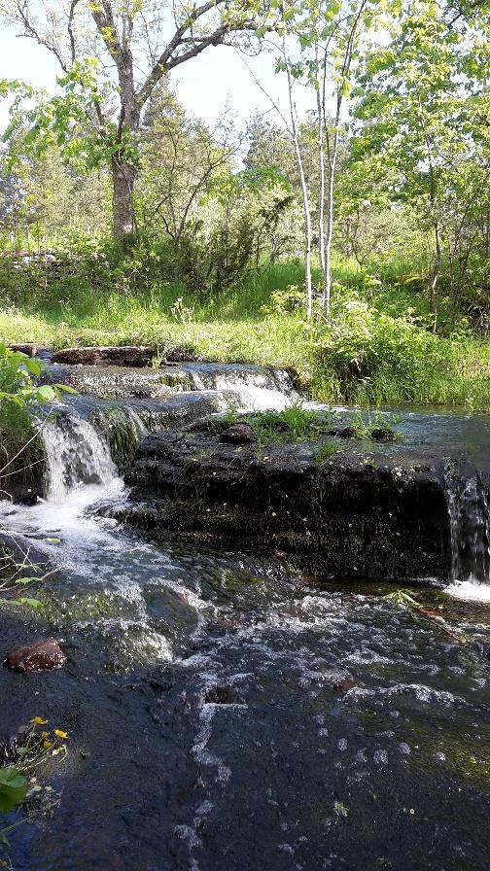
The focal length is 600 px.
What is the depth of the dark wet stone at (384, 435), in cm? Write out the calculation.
Endpoints: (370, 435), (396, 435)
Actual size ≈ 22.8 cm
Apparent size = 396 − 370 = 26 px
Depth = focal length × actual size / apparent size = 600 × 22.8 / 26 = 526.2 cm
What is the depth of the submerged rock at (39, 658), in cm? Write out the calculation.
Endpoints: (6, 664), (63, 651)
Actual size ≈ 26.7 cm
Apparent size = √((63 − 6)² + (664 − 651)²) = 58 px
Depth = focal length × actual size / apparent size = 600 × 26.7 / 58 = 276.2 cm
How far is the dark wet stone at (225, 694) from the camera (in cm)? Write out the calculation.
Endpoints: (205, 695), (239, 694)
Actual size ≈ 15.2 cm
Apparent size = √((239 − 205)² + (695 − 694)²) = 34 px
Depth = focal length × actual size / apparent size = 600 × 15.2 / 34 = 268.2 cm
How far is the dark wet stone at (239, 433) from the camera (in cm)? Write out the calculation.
Endpoints: (218, 436), (256, 436)
Actual size ≈ 31.4 cm
Apparent size = 256 − 218 = 38 px
Depth = focal length × actual size / apparent size = 600 × 31.4 / 38 = 495.8 cm
